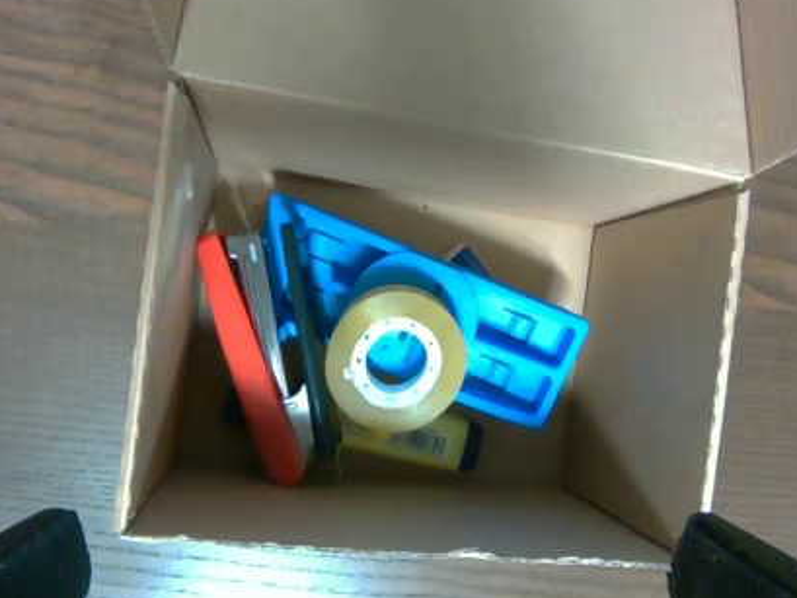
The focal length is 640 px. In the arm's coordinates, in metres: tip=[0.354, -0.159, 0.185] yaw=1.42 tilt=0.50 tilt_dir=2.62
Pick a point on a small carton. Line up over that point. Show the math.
Small carton: pixel (536, 115)
Going straight down, the gripper lands at: (296, 411)
Error right in the picture ≈ 0.072 m
Error up in the picture ≈ 0.102 m
Picture right, in the arm's axes = (cos(yaw), sin(yaw)) = (cos(1.42), sin(1.42)) = (0.150, 0.989)
Picture up, in the arm's axes = (-sin(yaw), cos(yaw)) = (-0.989, 0.150)
Move = error right × picture right + error up × picture up = 0.072 × (0.150, 0.989) + 0.102 × (-0.989, 0.150) = (-0.090, 0.087) m
New position = tip + move = (0.354, -0.159) + (-0.090, 0.087) = (0.264, -0.072) m
Length of the move = √((-0.090)² + 0.087²) = 0.125 m
Lined up before moving (within 0.02 m)? 0.125 ≥ 0.02, so no
